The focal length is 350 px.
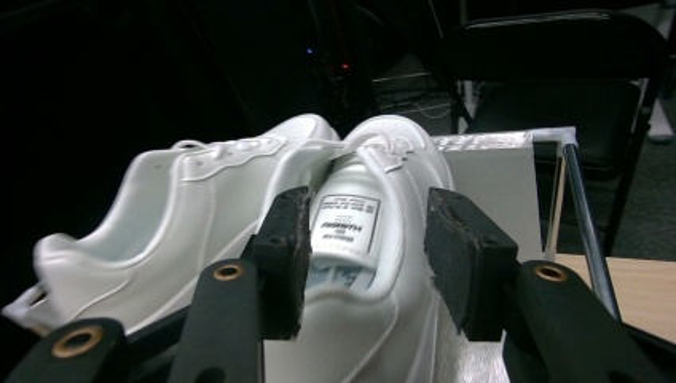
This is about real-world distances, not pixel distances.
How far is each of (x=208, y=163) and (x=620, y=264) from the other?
447mm

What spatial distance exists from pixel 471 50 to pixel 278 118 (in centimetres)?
115.1

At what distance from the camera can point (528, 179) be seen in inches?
10.60

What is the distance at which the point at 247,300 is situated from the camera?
6.2cm

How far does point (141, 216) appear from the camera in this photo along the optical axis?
0.250 metres

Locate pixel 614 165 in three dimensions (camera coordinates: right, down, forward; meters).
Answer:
(0.651, -0.064, 0.803)

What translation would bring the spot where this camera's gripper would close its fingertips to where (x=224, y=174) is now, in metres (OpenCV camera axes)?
(-0.089, -0.021, 0.134)

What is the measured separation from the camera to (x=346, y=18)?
1.810 metres

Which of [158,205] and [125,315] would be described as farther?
[158,205]

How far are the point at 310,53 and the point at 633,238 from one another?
5.210 feet

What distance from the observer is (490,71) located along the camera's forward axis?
864 millimetres

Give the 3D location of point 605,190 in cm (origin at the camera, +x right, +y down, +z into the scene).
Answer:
(93.2, -0.6, 119.1)

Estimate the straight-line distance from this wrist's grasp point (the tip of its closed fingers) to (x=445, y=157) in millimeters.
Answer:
228

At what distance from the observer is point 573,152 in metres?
0.276

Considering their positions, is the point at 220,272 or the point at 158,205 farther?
the point at 158,205

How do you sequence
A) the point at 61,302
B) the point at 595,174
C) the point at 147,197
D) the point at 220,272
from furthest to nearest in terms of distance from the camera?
the point at 595,174
the point at 147,197
the point at 61,302
the point at 220,272

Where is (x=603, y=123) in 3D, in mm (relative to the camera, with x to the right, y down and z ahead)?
(682, -176, 876)

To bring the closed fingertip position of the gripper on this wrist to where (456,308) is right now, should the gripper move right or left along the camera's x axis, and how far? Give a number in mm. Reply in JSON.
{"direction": "right", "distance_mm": 20}

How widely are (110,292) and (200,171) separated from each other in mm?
88

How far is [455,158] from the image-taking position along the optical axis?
1.021 feet

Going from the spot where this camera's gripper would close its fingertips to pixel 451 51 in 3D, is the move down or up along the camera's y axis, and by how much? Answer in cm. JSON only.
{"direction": "up", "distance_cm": 36.4}

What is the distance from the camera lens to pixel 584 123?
2.945ft

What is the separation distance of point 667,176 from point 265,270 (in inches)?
65.28

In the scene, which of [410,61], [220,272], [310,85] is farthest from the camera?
[410,61]

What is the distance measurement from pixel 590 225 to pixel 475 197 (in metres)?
0.077

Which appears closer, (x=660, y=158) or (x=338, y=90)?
(x=660, y=158)

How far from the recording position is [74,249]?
0.639ft
